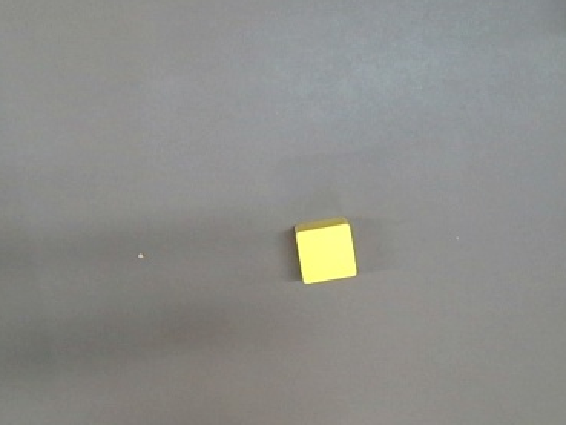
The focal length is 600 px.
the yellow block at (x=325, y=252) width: 2.1in
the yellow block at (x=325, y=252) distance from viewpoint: 21.4in
